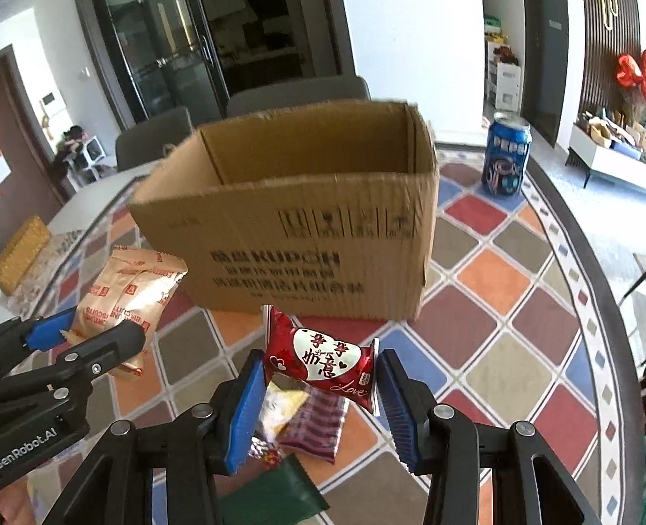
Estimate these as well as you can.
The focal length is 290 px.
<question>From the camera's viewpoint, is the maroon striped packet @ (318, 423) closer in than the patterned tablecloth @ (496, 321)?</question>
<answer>Yes.</answer>
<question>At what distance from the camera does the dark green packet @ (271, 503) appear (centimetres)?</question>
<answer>The camera is 15.0 centimetres from the dark green packet @ (271, 503).</answer>
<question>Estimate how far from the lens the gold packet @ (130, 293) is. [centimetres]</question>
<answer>It's 12.9 centimetres away.</answer>
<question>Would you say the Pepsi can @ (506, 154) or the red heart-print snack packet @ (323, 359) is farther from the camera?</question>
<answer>That would be the Pepsi can.</answer>
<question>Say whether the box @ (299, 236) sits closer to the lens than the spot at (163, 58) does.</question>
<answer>Yes.</answer>
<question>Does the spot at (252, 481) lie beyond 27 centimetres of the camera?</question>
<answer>No.</answer>
